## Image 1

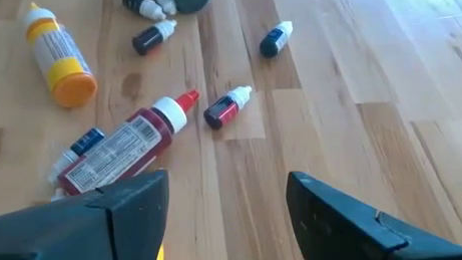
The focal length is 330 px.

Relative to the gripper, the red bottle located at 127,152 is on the left.
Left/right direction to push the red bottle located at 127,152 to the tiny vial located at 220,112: right.
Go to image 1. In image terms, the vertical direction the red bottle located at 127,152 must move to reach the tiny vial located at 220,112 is up.
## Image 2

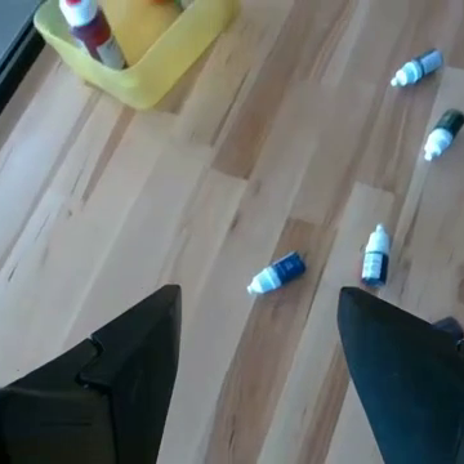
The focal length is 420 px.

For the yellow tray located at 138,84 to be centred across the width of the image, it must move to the right.
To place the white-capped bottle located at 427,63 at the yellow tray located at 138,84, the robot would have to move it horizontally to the left in the image.
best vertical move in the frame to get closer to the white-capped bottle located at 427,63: up
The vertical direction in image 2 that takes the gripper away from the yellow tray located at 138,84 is down.
